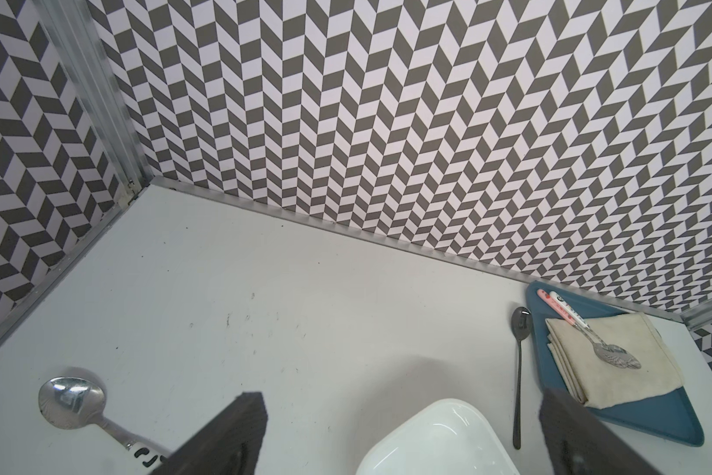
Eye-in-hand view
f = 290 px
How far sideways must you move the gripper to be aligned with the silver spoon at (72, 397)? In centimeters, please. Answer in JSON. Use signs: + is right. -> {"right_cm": -31.8}
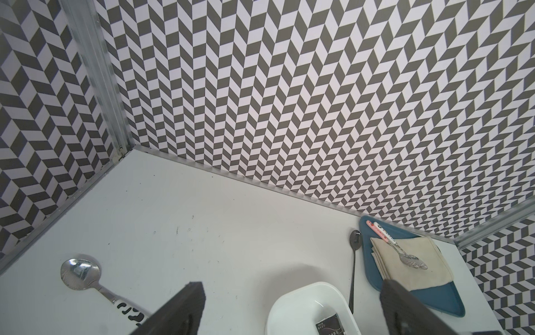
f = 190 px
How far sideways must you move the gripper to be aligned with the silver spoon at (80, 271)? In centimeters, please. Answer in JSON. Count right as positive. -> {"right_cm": -33.6}
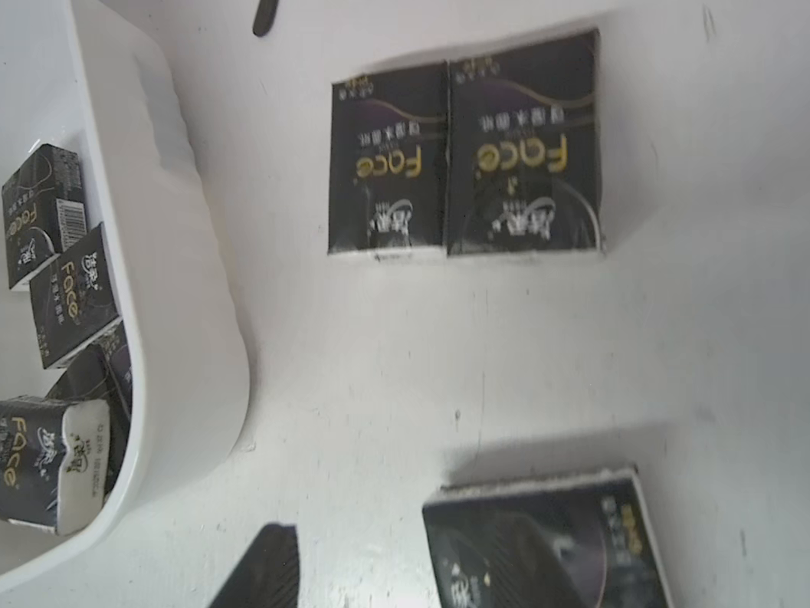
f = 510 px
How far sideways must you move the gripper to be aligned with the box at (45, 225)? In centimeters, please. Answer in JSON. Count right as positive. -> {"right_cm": -16.3}
